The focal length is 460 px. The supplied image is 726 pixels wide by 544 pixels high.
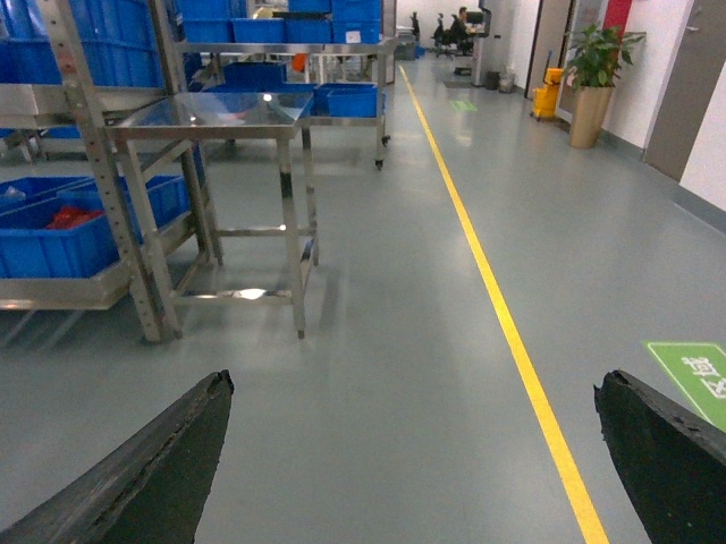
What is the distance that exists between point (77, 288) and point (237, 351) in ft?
1.785

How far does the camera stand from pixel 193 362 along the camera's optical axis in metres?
1.598

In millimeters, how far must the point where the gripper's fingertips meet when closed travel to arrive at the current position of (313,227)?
2034

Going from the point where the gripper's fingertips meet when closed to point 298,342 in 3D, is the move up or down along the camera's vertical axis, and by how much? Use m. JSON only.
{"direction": "down", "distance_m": 0.204}

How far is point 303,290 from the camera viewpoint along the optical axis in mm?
1648

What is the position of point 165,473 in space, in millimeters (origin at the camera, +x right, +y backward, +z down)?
(-33, -72, 30)

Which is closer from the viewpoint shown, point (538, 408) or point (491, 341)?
point (538, 408)

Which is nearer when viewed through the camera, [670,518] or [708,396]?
[670,518]

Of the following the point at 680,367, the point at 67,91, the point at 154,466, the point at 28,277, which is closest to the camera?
the point at 154,466

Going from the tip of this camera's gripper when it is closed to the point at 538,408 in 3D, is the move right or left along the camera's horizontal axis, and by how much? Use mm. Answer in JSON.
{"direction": "right", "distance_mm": 514}

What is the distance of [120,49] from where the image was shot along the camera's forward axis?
1.570m

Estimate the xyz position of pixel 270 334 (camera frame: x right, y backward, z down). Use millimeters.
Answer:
(-383, -1738, 202)

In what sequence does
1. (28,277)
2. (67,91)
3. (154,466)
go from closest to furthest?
(154,466)
(67,91)
(28,277)

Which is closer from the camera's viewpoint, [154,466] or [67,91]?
[154,466]

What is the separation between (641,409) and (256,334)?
1.730m

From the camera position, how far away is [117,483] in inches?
2.59

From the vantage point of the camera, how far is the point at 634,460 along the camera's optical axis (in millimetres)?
89

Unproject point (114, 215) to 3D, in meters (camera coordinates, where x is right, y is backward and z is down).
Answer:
(-0.793, -1.399, -0.206)

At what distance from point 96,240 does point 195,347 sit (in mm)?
491

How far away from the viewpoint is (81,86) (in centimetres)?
120.4

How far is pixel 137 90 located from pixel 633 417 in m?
1.901

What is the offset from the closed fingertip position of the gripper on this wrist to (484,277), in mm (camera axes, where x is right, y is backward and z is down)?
(524, -2024, -47)

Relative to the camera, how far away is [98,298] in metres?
1.403

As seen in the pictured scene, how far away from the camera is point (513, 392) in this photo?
1.476 meters

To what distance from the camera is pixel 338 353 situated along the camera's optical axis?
164.4 cm

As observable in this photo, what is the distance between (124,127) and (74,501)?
1480mm
